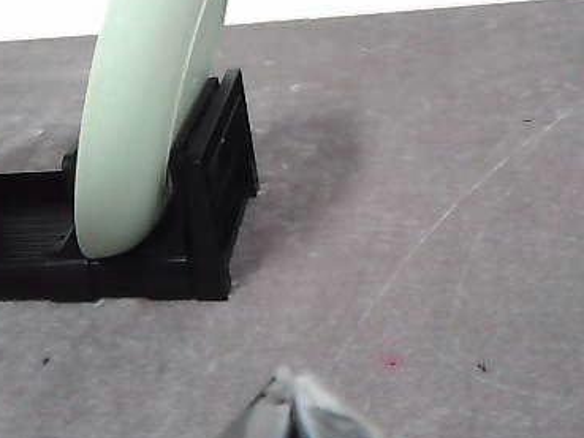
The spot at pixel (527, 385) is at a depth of 29cm.
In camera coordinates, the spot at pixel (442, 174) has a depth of 44cm.
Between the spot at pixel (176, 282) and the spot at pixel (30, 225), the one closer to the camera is the spot at pixel (176, 282).
